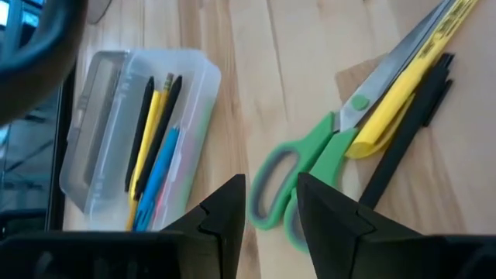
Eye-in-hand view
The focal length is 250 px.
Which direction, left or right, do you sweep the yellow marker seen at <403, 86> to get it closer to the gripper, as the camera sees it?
Left.
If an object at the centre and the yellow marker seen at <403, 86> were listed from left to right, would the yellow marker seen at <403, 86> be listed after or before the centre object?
After.
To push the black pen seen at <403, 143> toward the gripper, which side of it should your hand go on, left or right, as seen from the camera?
Right.
